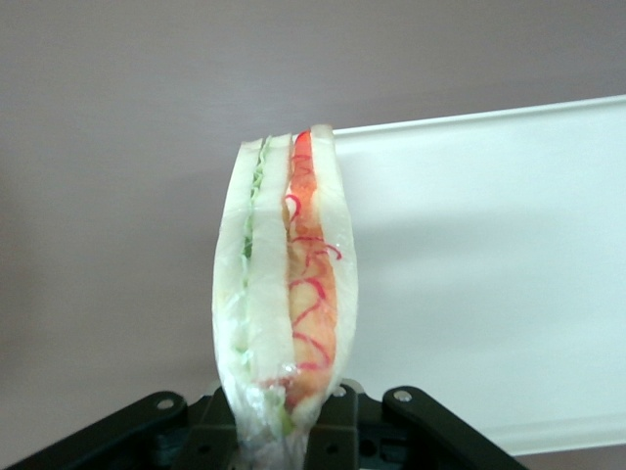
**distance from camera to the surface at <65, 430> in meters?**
0.303 meters

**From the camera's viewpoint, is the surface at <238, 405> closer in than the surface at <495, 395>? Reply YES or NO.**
YES

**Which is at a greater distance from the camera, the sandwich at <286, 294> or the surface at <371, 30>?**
The surface at <371, 30>

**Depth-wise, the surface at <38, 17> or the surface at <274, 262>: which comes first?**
The surface at <274, 262>

